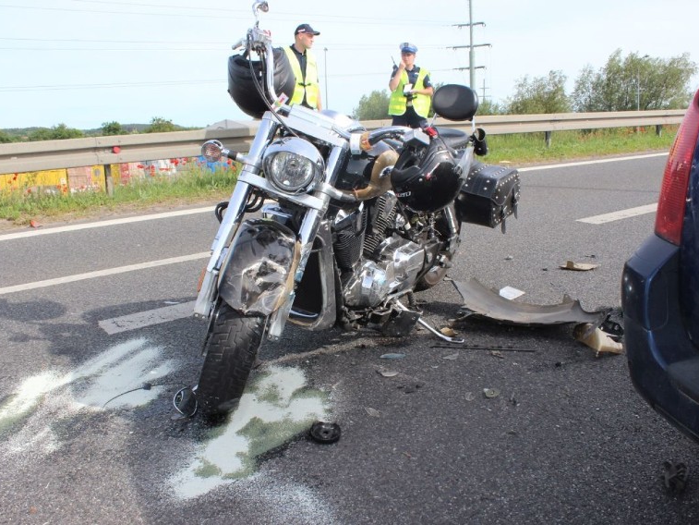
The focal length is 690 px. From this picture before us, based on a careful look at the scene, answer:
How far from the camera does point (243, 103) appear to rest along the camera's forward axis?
10.00 ft

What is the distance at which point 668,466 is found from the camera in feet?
8.17

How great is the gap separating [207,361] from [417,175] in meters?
1.11

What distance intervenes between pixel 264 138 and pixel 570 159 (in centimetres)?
999

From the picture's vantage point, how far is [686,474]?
240 cm

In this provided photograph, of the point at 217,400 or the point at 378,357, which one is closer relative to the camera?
the point at 217,400

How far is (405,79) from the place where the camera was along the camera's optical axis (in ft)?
32.1

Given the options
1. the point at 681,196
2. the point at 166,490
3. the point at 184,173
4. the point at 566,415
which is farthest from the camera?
the point at 184,173

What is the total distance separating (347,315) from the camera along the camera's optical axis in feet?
11.0

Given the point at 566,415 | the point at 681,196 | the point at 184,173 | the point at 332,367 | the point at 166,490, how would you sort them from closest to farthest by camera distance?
the point at 681,196, the point at 166,490, the point at 566,415, the point at 332,367, the point at 184,173

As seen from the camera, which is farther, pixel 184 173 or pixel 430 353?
pixel 184 173

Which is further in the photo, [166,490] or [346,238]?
[346,238]

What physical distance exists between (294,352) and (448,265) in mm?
1232

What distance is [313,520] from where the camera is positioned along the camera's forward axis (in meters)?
2.27

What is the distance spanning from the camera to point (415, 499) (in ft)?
7.78

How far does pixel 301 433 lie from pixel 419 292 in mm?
2027

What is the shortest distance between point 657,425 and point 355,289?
4.71ft

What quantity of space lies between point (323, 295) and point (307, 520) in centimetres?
110

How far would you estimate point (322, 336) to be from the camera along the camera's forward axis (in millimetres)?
3880

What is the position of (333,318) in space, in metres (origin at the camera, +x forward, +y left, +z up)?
(3.15, 0.07, -0.26)

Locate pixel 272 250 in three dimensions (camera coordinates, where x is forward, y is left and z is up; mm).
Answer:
(2715, 302, 49)

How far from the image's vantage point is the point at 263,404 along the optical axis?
3.06m

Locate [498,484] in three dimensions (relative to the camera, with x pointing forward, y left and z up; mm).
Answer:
(2448, -527, -787)
